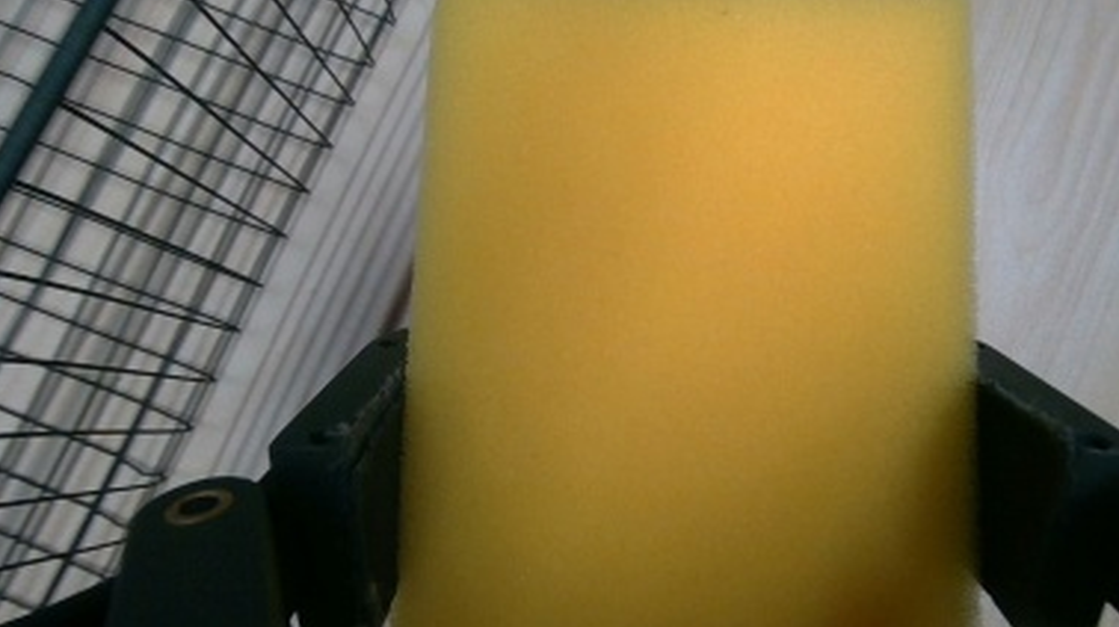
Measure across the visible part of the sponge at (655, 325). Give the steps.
Real size: about 6.7 cm
Opposite edges: (412, 325), (972, 325)
Size in the image = 972 - 412 = 560 px
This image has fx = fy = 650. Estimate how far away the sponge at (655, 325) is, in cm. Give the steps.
Distance = focal length * real size / size in the image = 650 * 6.7 / 560 = 7.8 cm
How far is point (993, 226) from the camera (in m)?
0.173
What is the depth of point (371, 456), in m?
0.070
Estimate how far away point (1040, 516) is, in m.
0.069
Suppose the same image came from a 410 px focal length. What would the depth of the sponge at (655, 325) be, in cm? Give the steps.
Distance = focal length * real size / size in the image = 410 * 6.7 / 560 = 4.9 cm
